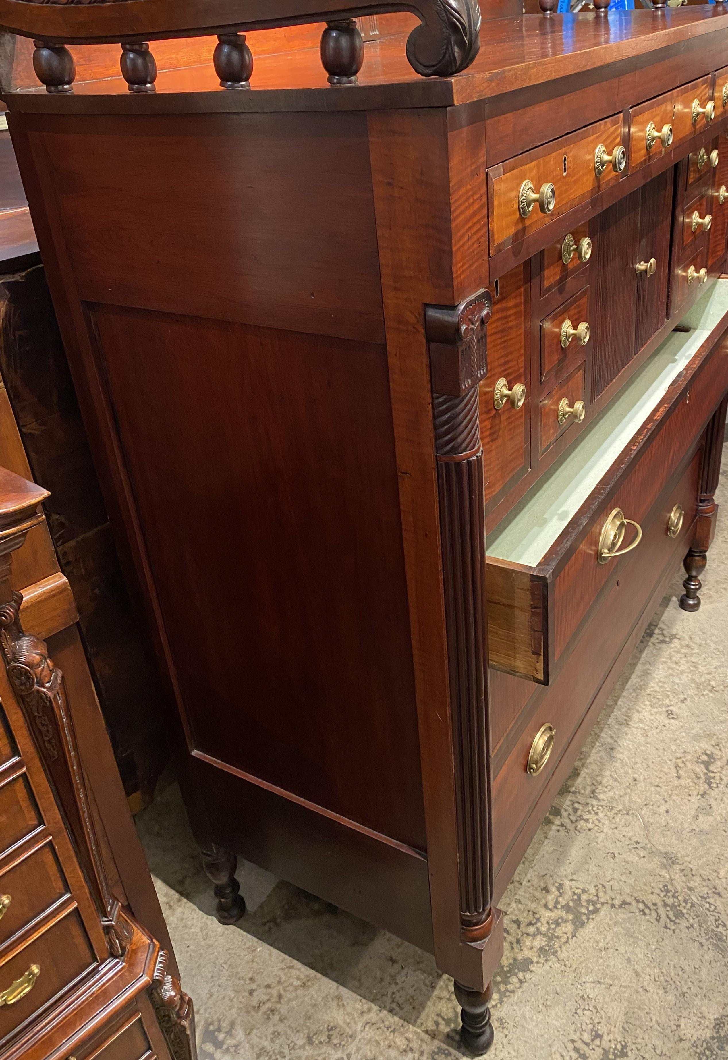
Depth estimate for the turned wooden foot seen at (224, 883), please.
Looks like 227.8 cm.
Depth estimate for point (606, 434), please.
Looks like 219.5 cm.
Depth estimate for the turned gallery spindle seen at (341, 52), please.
Looks like 136.1 cm.
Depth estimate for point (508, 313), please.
Looks like 173.2 cm.
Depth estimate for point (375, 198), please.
Looks like 142.3 cm.
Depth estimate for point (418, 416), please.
Looks like 152.5 cm.
